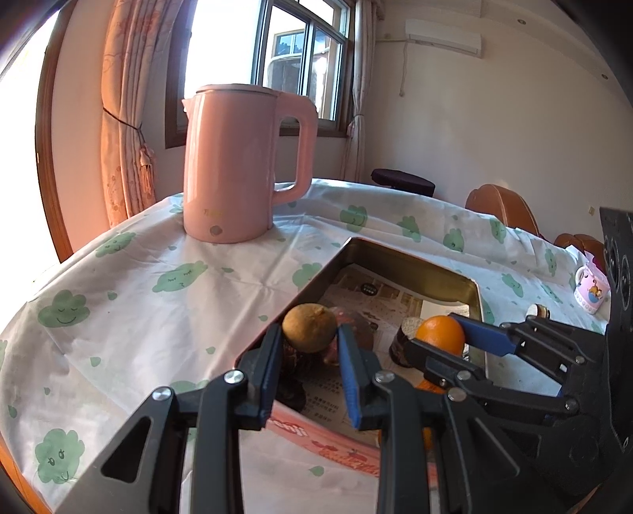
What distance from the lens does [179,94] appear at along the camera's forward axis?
2.244ft

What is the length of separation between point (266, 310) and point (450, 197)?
8.262 feet

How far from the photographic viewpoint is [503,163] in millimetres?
1629

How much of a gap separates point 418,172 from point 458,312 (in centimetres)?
239.6

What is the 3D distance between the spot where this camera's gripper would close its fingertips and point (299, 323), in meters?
0.024

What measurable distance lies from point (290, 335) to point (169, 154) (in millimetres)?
1014

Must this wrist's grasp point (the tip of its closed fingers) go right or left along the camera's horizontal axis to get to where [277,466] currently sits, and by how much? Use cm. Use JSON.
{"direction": "left", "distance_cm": 1.8}

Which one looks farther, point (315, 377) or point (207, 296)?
point (207, 296)

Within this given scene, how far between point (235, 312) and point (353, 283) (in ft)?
0.411

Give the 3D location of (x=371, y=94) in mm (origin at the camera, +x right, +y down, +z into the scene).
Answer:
(643, -1829, 1967)

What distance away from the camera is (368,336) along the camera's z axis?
15.3 centimetres

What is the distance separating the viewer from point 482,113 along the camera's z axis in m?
1.511

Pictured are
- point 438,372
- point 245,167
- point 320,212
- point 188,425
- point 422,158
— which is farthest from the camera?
point 422,158

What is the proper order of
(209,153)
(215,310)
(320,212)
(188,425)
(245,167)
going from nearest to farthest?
(188,425)
(215,310)
(209,153)
(245,167)
(320,212)

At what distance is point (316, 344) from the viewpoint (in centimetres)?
10.9

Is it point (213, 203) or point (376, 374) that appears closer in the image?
point (376, 374)

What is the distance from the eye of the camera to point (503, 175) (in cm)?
168.1

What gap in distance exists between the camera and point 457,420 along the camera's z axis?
0.052 m

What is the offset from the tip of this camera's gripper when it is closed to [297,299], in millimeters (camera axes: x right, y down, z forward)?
(-8, -15, 36)

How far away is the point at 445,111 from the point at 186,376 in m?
2.677

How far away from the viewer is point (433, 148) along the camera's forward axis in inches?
77.39

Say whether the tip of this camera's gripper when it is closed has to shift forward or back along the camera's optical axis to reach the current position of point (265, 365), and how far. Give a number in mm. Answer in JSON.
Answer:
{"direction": "back", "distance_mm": 47}

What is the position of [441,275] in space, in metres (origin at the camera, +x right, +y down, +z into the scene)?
(0.138, 0.005, 0.227)

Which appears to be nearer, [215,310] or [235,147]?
[215,310]

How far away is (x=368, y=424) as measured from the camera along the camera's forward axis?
0.211 ft

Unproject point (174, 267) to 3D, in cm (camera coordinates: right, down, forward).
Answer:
(-16.1, -0.4, 25.6)

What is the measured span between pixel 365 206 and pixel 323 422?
0.340 metres
